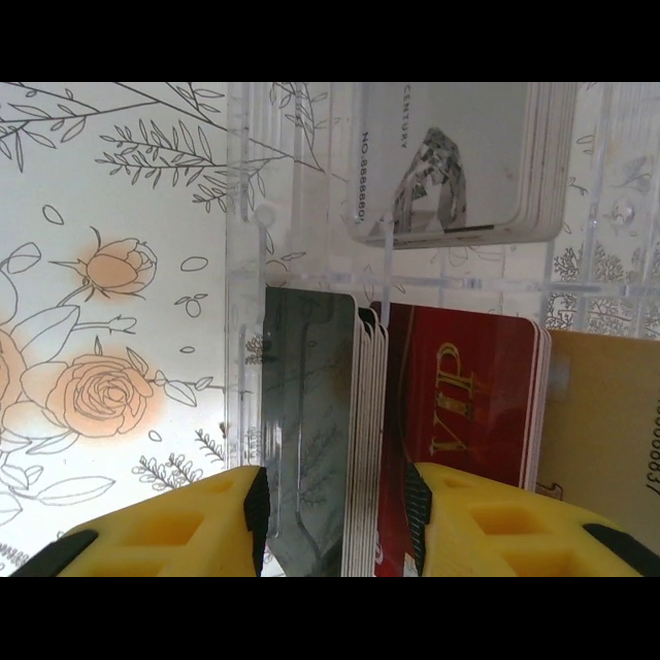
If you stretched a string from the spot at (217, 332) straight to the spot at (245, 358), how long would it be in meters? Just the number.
0.013

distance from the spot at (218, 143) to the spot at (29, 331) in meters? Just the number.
0.078

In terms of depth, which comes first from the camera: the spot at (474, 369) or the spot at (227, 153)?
spot at (474, 369)

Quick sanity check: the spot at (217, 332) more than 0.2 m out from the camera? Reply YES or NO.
NO

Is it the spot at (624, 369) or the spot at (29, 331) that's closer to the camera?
spot at (624, 369)

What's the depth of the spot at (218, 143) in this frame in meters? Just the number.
0.124

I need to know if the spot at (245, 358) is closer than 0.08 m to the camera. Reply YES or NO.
NO

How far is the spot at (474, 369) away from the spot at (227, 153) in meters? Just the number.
0.098

